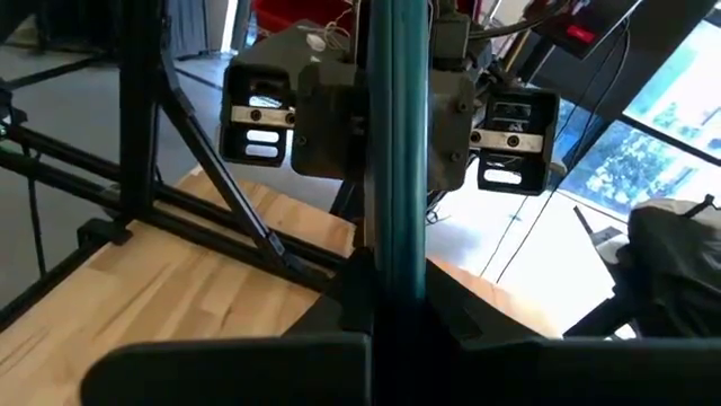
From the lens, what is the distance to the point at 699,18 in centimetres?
276.0

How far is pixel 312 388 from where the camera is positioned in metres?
0.04

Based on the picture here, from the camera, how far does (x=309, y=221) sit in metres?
0.69

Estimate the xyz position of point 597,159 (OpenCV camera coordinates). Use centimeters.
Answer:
(232.2, -42.9, 351.9)

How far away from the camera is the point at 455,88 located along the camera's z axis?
7.18 inches

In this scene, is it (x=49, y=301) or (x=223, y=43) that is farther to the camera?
(x=223, y=43)

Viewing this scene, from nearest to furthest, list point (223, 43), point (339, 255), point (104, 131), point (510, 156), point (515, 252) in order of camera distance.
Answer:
point (510, 156)
point (339, 255)
point (104, 131)
point (515, 252)
point (223, 43)

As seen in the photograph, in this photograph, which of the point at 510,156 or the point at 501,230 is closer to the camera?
the point at 510,156

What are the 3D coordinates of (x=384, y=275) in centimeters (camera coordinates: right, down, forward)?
(0.5, 1.6, 8.1)

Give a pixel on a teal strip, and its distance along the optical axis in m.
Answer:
[397, 148], 0.082 m

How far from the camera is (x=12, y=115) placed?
1.770 ft

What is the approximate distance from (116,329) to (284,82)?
383 mm

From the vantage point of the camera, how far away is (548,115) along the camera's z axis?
0.19 m

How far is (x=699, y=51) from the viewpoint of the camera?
2.97 meters

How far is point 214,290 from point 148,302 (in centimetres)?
8.2

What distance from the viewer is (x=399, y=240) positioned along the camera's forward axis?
8.4 centimetres

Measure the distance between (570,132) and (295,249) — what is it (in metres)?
3.57

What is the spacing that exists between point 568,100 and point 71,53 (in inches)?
146.46
